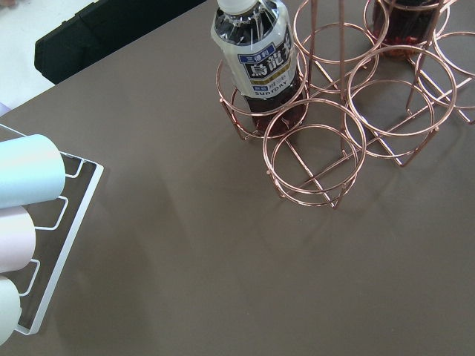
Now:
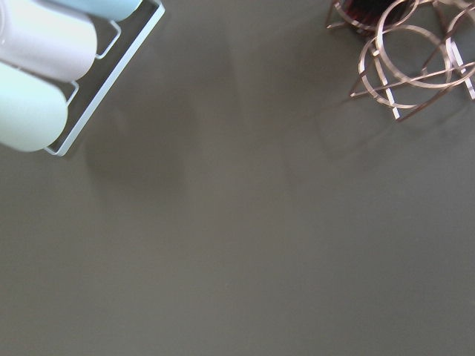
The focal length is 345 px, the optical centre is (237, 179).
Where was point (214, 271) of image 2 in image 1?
out of view
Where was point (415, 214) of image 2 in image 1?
[424, 253]
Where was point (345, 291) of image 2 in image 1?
out of view
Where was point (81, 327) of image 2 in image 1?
out of view
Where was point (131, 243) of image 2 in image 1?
out of view
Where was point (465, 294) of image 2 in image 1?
out of view
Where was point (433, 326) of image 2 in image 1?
out of view
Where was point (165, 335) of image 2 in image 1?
out of view
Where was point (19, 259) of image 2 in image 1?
out of view
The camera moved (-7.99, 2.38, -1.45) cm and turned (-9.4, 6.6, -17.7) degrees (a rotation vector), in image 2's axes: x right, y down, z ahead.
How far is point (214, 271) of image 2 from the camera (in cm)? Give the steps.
Same point in image 1: out of view, so can't triangulate
Depth by eye ≈ 40.6 cm
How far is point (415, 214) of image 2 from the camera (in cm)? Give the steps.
Same point in image 1: (424, 253)
Lens distortion: small
Without the rotation = (424, 253) rotated by (9.4, -6.6, 17.7) degrees = (351, 237)
Parallax in x = 351 - 415 = -64 px
Pixels from centre = 351 - 237 = 114 px
Depth = (focal length * move right - pixels from centre * move ahead) / parallax = (345 * (-7.99) - 114 * (-1.45)) / (-64) = (-2756.55 - (-165.3)) / (-64) = -2591.25 / (-64) = 40.5 cm
